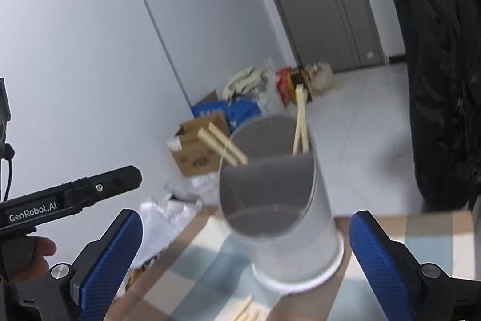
To tow the black backpack seen at column 445, row 20 further from the centre of the photo, which side of it should the rope be tied to, left or right?
right

Does hugging the right side of the frame give less or more clearance from the black backpack seen at column 445, row 20 than hugging the left side?
less

